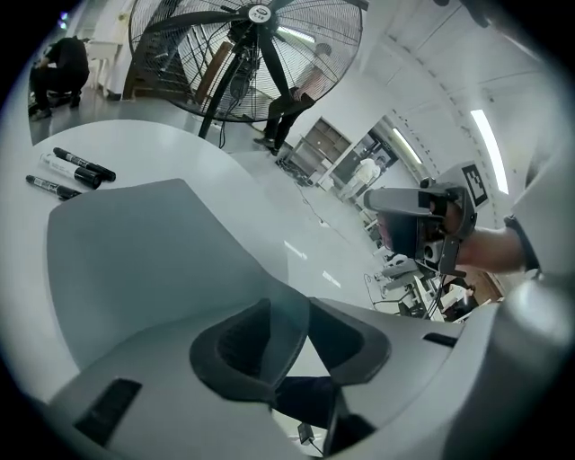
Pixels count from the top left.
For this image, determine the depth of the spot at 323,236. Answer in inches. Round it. About 77 inches.
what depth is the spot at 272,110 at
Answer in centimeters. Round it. About 44 centimeters.
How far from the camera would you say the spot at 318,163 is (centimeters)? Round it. About 273 centimeters.
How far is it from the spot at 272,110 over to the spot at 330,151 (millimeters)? About 2734 millimeters.
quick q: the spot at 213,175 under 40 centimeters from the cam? Yes.
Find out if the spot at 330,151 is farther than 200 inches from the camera No.
